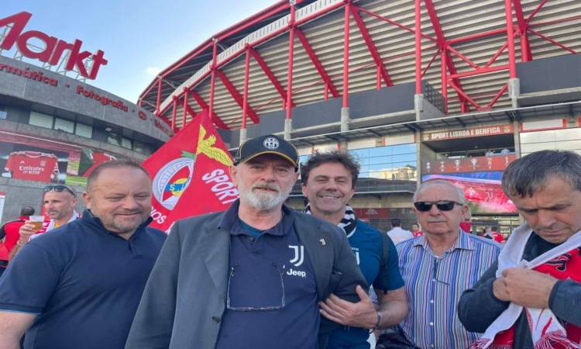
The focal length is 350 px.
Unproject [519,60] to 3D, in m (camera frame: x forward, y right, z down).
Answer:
(23.83, 15.78, -7.88)

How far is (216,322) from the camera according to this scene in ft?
5.00

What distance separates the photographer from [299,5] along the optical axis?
86.2 feet

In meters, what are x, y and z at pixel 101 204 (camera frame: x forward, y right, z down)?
(2.26, -1.24, 0.19)

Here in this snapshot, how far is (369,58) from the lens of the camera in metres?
26.2

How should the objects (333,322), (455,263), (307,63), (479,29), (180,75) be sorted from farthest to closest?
(180,75) > (307,63) > (479,29) > (455,263) > (333,322)

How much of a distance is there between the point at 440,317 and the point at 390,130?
2087 cm

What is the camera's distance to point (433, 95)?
2242 centimetres

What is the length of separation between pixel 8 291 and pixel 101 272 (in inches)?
16.8

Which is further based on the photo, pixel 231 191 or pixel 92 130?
pixel 92 130

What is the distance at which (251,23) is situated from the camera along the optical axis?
28156 millimetres

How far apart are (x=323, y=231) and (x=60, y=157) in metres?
23.3

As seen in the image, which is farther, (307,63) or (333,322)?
(307,63)

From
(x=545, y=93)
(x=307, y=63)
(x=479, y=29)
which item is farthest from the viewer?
(x=307, y=63)

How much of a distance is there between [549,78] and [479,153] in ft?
20.6

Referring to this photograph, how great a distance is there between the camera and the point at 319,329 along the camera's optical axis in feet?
6.04

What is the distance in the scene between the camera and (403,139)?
22266mm

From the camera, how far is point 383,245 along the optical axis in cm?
238

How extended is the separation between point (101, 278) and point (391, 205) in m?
22.4

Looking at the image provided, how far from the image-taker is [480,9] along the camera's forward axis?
69.9ft

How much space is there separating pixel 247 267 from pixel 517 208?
4.16 ft

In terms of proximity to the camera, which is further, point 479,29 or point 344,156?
point 479,29

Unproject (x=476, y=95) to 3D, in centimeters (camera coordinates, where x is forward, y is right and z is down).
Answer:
(2577, 1383, -592)
